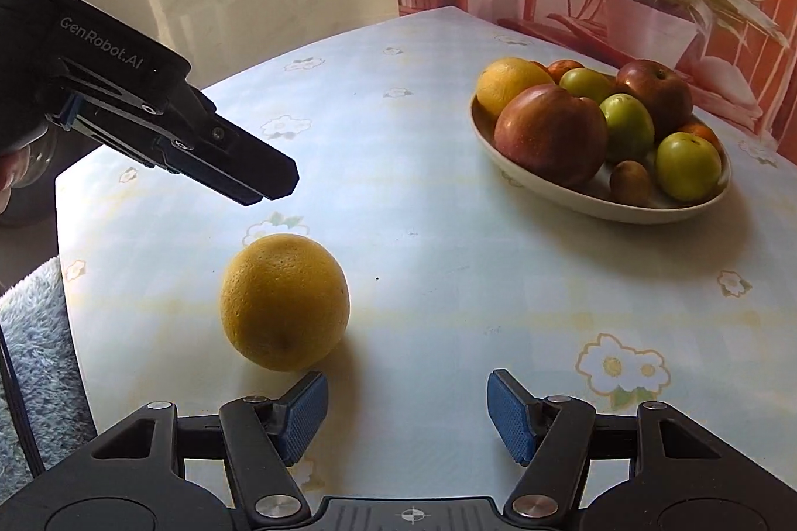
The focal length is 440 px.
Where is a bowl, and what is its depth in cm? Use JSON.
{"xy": [591, 201], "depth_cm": 21.1}
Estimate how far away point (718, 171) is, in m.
0.213
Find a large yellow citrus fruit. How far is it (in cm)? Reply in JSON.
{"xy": [282, 296], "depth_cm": 15.4}
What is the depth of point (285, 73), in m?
0.418
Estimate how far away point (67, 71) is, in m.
0.099
